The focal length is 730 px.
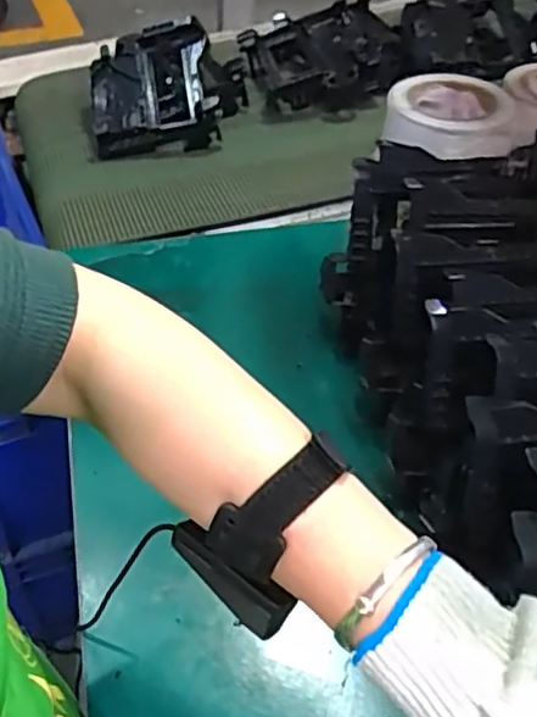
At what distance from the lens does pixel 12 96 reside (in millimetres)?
1136

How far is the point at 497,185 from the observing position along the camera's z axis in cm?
63.5

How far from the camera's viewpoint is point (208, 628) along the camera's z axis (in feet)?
1.597

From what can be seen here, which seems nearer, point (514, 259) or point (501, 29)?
point (514, 259)

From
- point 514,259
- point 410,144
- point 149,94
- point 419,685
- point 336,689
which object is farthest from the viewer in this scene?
point 149,94

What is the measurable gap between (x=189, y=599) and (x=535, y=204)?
0.414m

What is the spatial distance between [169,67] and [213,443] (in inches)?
31.05

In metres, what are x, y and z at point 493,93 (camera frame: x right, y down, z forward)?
(0.210, -0.248, 0.717)

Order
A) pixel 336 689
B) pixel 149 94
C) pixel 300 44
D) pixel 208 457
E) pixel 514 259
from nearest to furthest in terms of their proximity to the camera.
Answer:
pixel 208 457, pixel 336 689, pixel 514 259, pixel 149 94, pixel 300 44

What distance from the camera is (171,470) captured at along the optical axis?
33.5 centimetres

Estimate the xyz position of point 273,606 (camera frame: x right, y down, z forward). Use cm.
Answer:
(0.2, 12.1, 35.1)

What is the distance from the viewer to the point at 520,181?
635mm

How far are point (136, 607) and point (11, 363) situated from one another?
248mm

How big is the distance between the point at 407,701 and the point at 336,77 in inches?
33.10

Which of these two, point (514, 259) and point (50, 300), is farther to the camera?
point (514, 259)

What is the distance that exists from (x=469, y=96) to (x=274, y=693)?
0.563 meters

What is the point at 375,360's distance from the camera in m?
0.577

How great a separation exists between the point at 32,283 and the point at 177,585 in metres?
0.271

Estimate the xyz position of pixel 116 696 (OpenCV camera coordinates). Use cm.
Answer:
(-9.9, 21.9, 45.6)

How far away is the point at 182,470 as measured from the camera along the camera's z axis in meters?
0.332

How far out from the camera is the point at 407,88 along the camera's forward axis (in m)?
0.719

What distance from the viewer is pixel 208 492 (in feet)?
1.080

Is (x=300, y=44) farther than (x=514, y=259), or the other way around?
(x=300, y=44)
